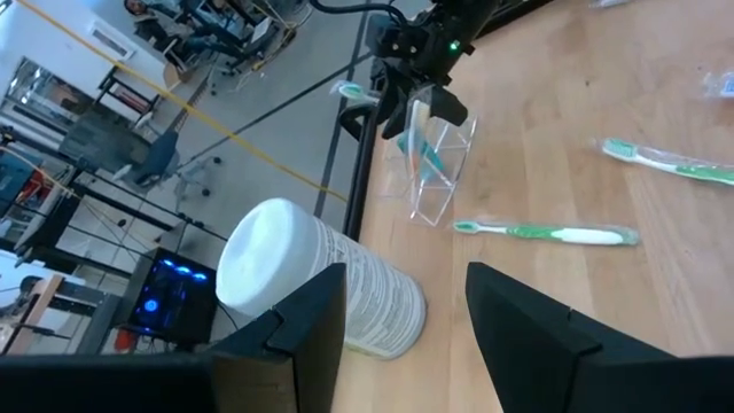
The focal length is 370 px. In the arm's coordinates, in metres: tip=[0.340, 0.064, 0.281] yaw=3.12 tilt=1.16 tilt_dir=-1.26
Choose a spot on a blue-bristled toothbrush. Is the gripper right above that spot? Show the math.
Blue-bristled toothbrush: pixel (594, 235)
Going straight down, the gripper lands: below the picture
Gap right in the picture ≈ 0.050 m
Gap up in the picture ≈ 0.151 m
Picture right, in the arm's axes = (cos(yaw), sin(yaw)) = (cos(3.12), sin(3.12)) = (-1.000, 0.022)
Picture up, in the arm's axes = (-sin(yaw), cos(yaw)) = (-0.022, -1.000)
Move = gap right * picture right + gap up * picture up = 0.050 * (-1.000, 0.022) + 0.151 * (-0.022, -1.000) = (-0.053, -0.150) m
Target = tip + move = (0.340, 0.064) + (-0.053, -0.150) = (0.287, -0.086) m
Length of the move = sqrt((-0.053)^2 + (-0.150)^2) = 0.159 m
Lined up (within 0.02 m)? 0.159 >= 0.02, so no
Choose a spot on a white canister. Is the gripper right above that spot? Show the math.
White canister: pixel (283, 246)
Going straight down, the gripper lands: below the picture
Gap right in the picture ≈ -0.155 m
Gap up in the picture ≈ 0.116 m
Picture right, in the arm's axes = (cos(yaw), sin(yaw)) = (cos(3.12), sin(3.12)) = (-1.000, 0.022)
Picture up, in the arm's axes = (-sin(yaw), cos(yaw)) = (-0.022, -1.000)
Move = gap right * picture right + gap up * picture up = -0.155 * (-1.000, 0.022) + 0.116 * (-0.022, -1.000) = (0.152, -0.119) m
Target = tip + move = (0.340, 0.064) + (0.152, -0.119) = (0.492, -0.055) m
Length of the move = sqrt(0.152^2 + (-0.119)^2) = 0.193 m
Lined up (within 0.02 m)? 0.193 >= 0.02, so no
